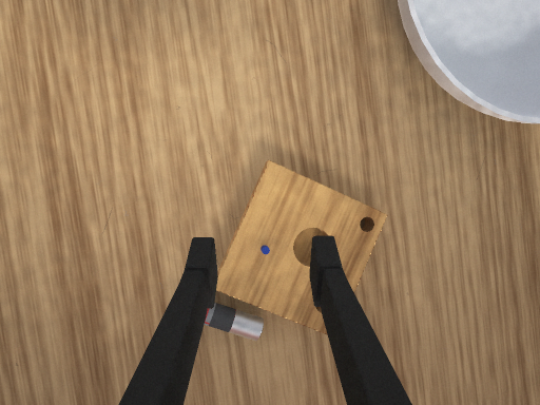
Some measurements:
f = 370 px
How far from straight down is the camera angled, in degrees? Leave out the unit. 8
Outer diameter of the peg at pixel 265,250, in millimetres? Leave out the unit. 5
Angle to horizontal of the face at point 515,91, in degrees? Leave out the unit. 37
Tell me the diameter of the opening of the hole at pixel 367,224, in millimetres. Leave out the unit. 9
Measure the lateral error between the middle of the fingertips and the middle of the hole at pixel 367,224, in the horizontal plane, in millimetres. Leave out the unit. 75
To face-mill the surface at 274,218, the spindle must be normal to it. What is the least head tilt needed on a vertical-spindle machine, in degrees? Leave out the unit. 0
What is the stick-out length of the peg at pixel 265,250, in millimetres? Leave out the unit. 6
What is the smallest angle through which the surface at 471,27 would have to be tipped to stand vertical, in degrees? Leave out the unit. 90
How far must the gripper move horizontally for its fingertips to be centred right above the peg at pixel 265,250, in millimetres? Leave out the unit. 15
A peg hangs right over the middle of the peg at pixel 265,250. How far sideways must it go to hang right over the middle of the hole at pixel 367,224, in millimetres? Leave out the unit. 66
